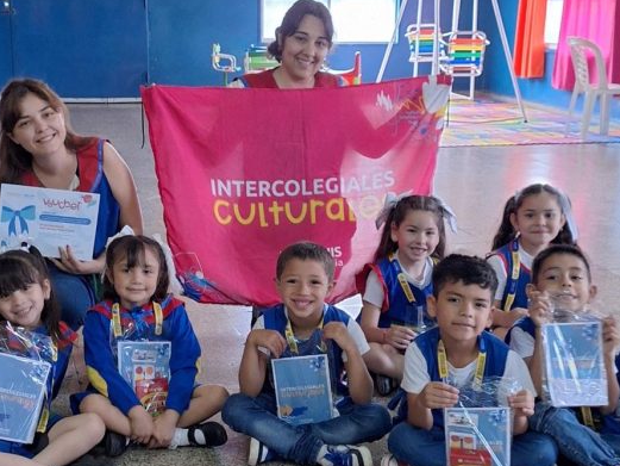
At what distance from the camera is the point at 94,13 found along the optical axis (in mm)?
10999

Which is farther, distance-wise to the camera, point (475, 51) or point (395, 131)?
point (475, 51)

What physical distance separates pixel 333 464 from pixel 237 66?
951 cm

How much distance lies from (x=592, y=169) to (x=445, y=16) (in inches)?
231

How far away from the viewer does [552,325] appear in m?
2.30

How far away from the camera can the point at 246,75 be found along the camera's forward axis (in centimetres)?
349

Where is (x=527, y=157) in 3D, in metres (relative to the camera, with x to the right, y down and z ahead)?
(1.89, -0.65, 7.44)

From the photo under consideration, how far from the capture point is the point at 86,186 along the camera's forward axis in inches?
114

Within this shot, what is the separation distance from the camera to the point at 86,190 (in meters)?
2.91

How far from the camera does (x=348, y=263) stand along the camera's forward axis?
3373 mm

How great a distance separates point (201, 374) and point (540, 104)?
8.86 meters

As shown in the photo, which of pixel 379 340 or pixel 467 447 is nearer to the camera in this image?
pixel 467 447

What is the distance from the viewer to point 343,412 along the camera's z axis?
2531 millimetres

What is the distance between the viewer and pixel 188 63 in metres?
11.5

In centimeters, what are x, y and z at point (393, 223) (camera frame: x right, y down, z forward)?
(29, -3, 294)

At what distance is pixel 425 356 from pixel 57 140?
144cm

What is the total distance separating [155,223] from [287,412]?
108 inches

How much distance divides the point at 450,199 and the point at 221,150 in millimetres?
2888

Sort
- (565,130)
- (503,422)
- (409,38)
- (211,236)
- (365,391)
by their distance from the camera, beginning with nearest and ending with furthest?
(503,422) → (365,391) → (211,236) → (565,130) → (409,38)

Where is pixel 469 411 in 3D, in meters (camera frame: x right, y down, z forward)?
(0.39, 0.44, 2.10)

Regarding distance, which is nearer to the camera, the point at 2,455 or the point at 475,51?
the point at 2,455

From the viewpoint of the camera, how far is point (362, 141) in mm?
3380

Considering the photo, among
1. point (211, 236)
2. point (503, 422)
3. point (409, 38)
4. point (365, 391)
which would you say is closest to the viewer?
point (503, 422)
